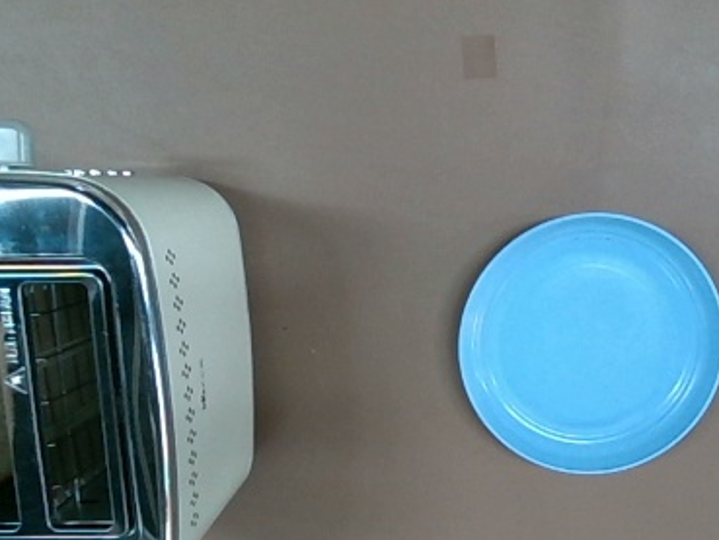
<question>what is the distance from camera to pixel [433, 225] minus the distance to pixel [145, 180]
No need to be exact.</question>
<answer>It's 0.08 metres deeper.</answer>
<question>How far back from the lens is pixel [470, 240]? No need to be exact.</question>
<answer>It's roughly 0.56 metres from the lens.</answer>
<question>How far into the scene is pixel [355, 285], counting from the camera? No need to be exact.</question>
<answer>Roughly 0.58 metres.</answer>
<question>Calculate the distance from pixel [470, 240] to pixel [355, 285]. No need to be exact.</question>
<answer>It's about 0.09 metres.</answer>
